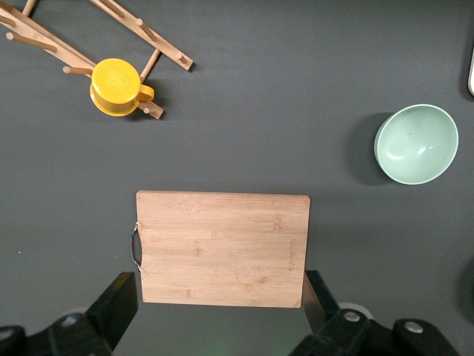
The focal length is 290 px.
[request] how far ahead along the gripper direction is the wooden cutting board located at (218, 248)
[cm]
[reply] Around 39.5 cm to go.
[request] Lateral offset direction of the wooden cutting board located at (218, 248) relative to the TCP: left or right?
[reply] That's left.
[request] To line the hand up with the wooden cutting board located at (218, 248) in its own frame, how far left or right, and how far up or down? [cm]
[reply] Shift 3.2 cm to the left and 10.6 cm down.
